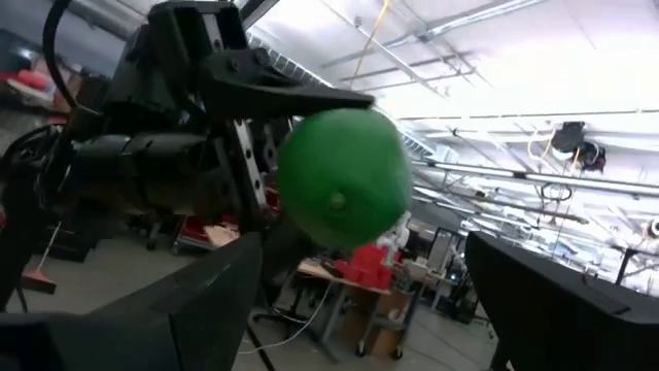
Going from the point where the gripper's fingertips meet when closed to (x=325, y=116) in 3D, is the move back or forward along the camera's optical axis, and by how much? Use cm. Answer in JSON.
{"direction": "forward", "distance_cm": 3.2}

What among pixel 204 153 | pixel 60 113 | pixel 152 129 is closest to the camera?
pixel 204 153

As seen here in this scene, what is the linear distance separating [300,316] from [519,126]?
10.586 feet

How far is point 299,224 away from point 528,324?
0.302 ft

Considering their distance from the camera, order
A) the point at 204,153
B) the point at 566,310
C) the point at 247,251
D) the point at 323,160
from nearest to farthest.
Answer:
the point at 566,310 → the point at 247,251 → the point at 323,160 → the point at 204,153

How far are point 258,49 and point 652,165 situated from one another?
4.519 meters

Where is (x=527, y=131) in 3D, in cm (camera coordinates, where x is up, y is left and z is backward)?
(65.5, -229.3, -384.2)

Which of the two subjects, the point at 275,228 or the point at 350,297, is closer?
the point at 275,228

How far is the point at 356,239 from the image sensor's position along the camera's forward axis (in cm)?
13.9

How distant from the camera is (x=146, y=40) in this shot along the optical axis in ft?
0.800

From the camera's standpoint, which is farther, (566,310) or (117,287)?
(117,287)

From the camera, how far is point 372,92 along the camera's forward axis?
14.307 ft

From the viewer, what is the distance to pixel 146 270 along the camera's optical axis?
3.326 m

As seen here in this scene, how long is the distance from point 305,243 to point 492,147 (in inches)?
191.61

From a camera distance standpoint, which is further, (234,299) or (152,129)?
(152,129)

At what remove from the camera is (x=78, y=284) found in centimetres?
257.5

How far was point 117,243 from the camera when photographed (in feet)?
12.172

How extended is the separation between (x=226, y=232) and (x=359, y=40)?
2308 mm

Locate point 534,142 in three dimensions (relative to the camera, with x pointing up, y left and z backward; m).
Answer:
(0.534, -2.426, -3.919)

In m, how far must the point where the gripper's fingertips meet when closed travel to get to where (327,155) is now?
0.041

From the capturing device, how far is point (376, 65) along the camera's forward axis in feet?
12.359

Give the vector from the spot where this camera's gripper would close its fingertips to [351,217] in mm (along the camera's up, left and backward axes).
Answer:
(6, 2, -25)

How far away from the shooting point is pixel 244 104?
0.158m

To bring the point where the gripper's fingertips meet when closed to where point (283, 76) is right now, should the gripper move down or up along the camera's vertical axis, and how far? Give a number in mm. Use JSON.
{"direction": "up", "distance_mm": 79}

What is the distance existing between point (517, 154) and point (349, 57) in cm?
252.7

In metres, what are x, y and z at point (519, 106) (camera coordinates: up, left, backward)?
(0.845, -1.968, -3.441)

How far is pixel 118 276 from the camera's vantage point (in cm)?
295.9
